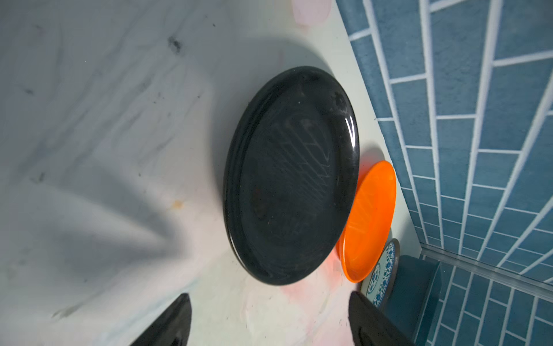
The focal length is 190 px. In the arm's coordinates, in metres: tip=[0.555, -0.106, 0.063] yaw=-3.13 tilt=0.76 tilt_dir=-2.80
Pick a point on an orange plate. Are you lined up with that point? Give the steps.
Orange plate: pixel (363, 238)
Going straight down, the gripper lands at: (218, 258)
Offset right in the image ≈ 0.214 m
Offset up in the image ≈ -0.056 m (measured parallel to the ground, though from here the point appears above the landing spot)
Image right, in the arm's axes = (cos(yaw), sin(yaw)) = (cos(-3.13), sin(-3.13)) = (-1.000, -0.012)
Image up, in the arm's axes = (-sin(yaw), cos(yaw)) = (0.012, -1.000)
Move = offset right × image right + offset up × image up = 0.214 × (-1.000, -0.012) + (-0.056) × (0.012, -1.000) = (-0.215, 0.053) m
New position = tip + move = (0.555, -0.106) + (-0.215, 0.053) = (0.340, -0.053) m
Distance to move = √((-0.215)² + 0.053²) = 0.221 m
Lined up (within 0.02 m)? 0.221 ≥ 0.02, so no
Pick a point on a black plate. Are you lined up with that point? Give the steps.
Black plate: pixel (292, 169)
Going straight down, the gripper lands at: (218, 258)
Offset right in the image ≈ 0.060 m
Offset up in the image ≈ 0.049 m
Image right, in the arm's axes = (cos(yaw), sin(yaw)) = (cos(-3.13), sin(-3.13)) = (-1.000, -0.012)
Image up, in the arm's axes = (-sin(yaw), cos(yaw)) = (0.012, -1.000)
Move = offset right × image right + offset up × image up = 0.060 × (-1.000, -0.012) + 0.049 × (0.012, -1.000) = (-0.059, -0.050) m
New position = tip + move = (0.555, -0.106) + (-0.059, -0.050) = (0.496, -0.156) m
Distance to move = √((-0.059)² + (-0.050)²) = 0.077 m
Lined up (within 0.02 m)? 0.077 ≥ 0.02, so no
